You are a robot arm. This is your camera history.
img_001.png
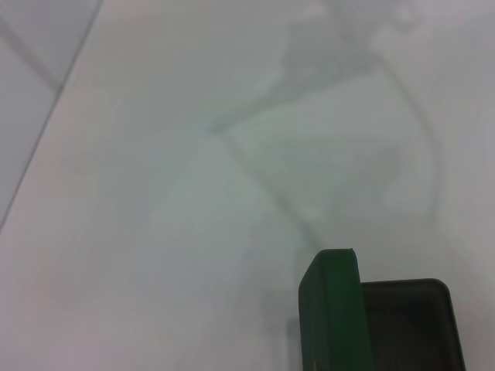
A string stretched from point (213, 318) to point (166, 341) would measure 0.04 m.
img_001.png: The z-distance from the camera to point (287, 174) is 0.36 m.
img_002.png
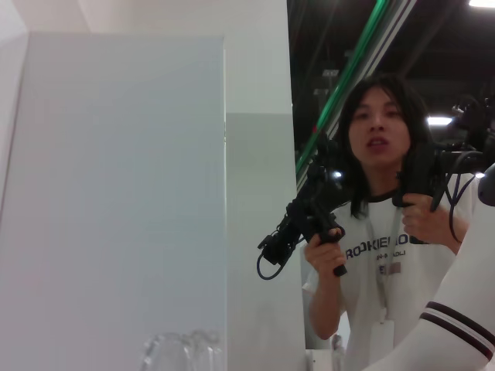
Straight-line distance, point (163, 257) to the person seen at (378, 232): 0.49 m.
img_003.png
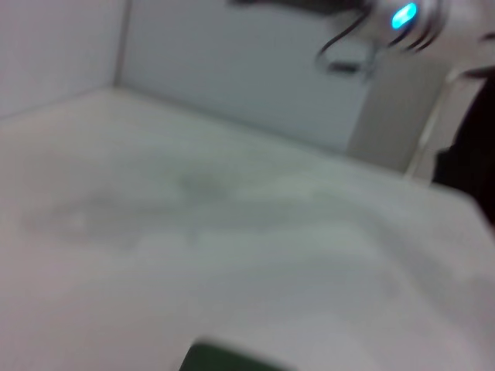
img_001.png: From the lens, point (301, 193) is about 0.35 m away.
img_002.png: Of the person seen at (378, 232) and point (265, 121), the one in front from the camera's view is the person seen at (378, 232).
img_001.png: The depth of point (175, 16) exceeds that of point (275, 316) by 0.18 m.
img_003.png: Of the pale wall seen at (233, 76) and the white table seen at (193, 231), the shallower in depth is the white table.
